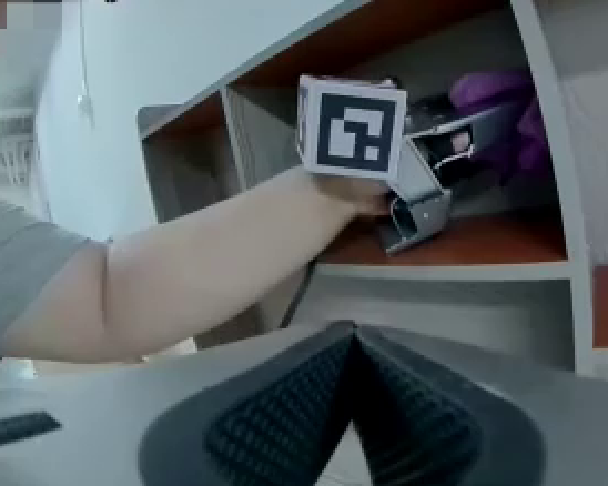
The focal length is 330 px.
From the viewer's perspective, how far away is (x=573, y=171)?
0.484 ft

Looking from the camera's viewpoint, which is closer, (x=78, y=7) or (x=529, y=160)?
(x=529, y=160)

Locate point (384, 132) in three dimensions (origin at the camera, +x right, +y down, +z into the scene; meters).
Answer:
(0.052, -0.070, 0.202)

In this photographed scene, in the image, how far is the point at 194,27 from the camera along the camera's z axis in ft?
1.987

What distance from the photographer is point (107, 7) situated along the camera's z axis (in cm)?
96.5

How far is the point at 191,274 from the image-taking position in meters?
0.284

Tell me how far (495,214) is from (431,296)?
0.466 ft

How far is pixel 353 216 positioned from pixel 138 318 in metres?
0.204

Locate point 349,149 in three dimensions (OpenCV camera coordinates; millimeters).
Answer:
(29, -61, 213)

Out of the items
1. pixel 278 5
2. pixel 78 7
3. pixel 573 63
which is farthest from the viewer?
pixel 78 7

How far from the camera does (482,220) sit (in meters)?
0.300

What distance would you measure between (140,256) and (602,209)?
1.347ft

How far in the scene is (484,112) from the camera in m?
0.205

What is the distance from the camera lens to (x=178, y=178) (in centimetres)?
62.0

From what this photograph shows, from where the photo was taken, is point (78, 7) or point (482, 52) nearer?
point (482, 52)

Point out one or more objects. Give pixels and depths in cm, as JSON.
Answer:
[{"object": "purple cloth", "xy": [482, 92], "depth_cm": 21.5}]

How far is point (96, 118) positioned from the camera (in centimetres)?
126.0

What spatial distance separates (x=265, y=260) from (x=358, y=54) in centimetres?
23.5
